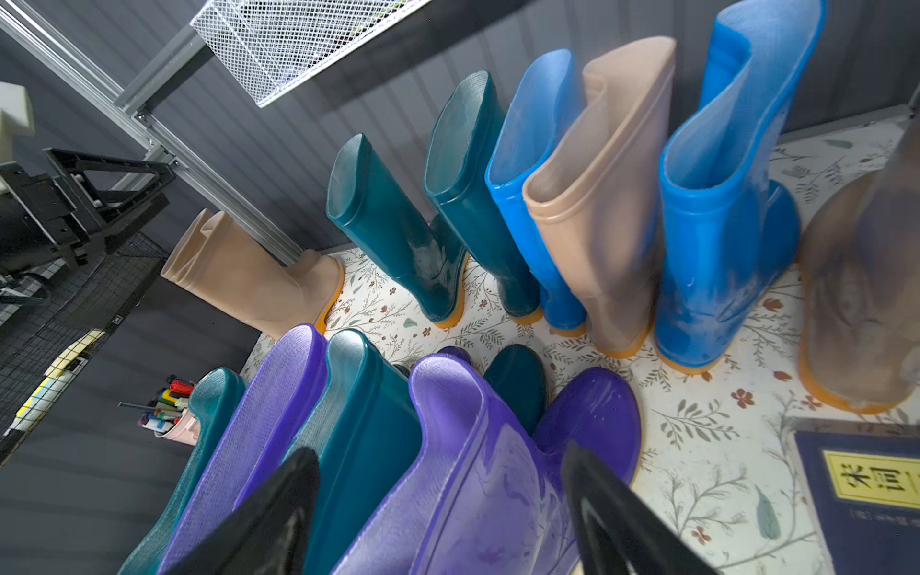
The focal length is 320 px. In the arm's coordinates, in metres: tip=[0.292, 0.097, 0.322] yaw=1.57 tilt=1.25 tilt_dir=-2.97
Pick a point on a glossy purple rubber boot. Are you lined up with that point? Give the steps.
Glossy purple rubber boot: at (474, 511)
Going straight down, the gripper lands at: (600, 560)
Error right in the picture: about -0.021 m
Error up in the picture: about 0.000 m
Picture right, in the arm's axes = (cos(yaw), sin(yaw)) = (cos(1.57), sin(1.57)) = (0.001, 1.000)
Picture up, in the arm's axes = (-sin(yaw), cos(yaw)) = (-1.000, 0.001)
Move = error right * picture right + error up * picture up = -0.021 * (0.001, 1.000) + 0.000 * (-1.000, 0.001) = (0.000, -0.021) m
New position = tip + move = (0.292, 0.097) + (0.000, -0.021) = (0.292, 0.076) m
Length of the move = sqrt(0.000^2 + (-0.021)^2) = 0.021 m
Lined up (within 0.02 m)? 0.021 >= 0.02, so no
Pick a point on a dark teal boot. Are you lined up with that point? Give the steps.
Dark teal boot: at (419, 254)
Going straight down, the gripper lands at: (600, 560)
Error right in the picture: about -0.132 m
Error up in the picture: about 0.311 m
Picture right, in the arm's axes = (cos(yaw), sin(yaw)) = (cos(1.57), sin(1.57)) = (0.001, 1.000)
Picture up, in the arm's axes = (-sin(yaw), cos(yaw)) = (-1.000, 0.001)
Move = error right * picture right + error up * picture up = -0.132 * (0.001, 1.000) + 0.311 * (-1.000, 0.001) = (-0.311, -0.132) m
New position = tip + move = (0.292, 0.097) + (-0.311, -0.132) = (-0.019, -0.035) m
Length of the move = sqrt((-0.311)^2 + (-0.132)^2) = 0.338 m
Lined up (within 0.02 m)? 0.338 >= 0.02, so no
